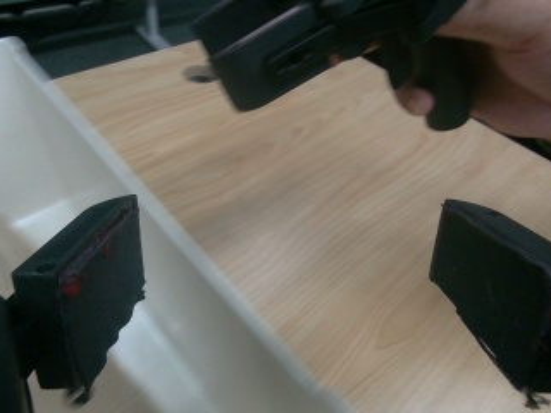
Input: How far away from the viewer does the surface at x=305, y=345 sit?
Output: about 27.7 centimeters
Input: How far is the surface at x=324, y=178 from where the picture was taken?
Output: about 40.3 centimeters
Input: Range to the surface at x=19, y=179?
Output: about 28.4 centimeters
